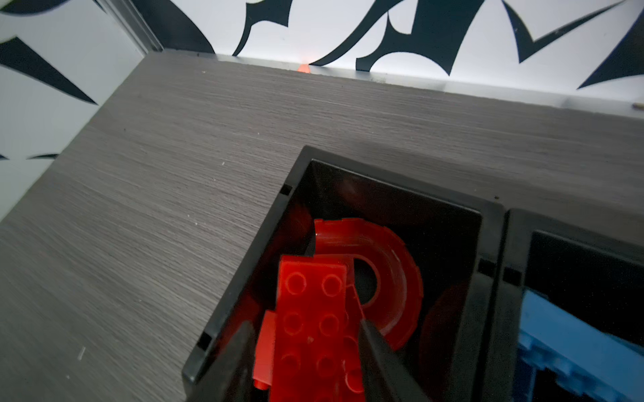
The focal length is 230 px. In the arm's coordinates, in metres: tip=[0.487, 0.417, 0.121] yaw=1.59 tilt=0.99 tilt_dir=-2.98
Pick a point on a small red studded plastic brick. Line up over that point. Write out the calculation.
Small red studded plastic brick: pixel (320, 350)
Where the gripper would land: (308, 330)
Gap right in the picture ≈ 0.005 m
Gap up in the picture ≈ -0.007 m
Picture right, in the arm's axes = (cos(yaw), sin(yaw)) = (cos(1.59), sin(1.59)) = (-0.019, 1.000)
Picture up, in the arm's axes = (-sin(yaw), cos(yaw)) = (-1.000, -0.019)
Move = gap right × picture right + gap up × picture up = 0.005 × (-0.019, 1.000) + (-0.007) × (-1.000, -0.019) = (0.007, 0.005) m
Target = tip + move = (0.487, 0.417) + (0.007, 0.005) = (0.494, 0.422) m
Distance to move = √(0.007² + 0.005²) = 0.009 m
Already lined up (within 0.02 m)? 0.009 < 0.02, so yes
